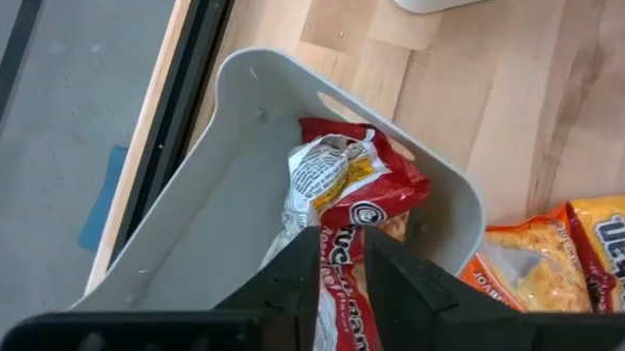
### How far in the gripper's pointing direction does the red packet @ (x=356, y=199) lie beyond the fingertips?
0.030 metres

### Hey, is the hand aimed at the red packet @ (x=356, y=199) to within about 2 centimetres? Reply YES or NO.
YES

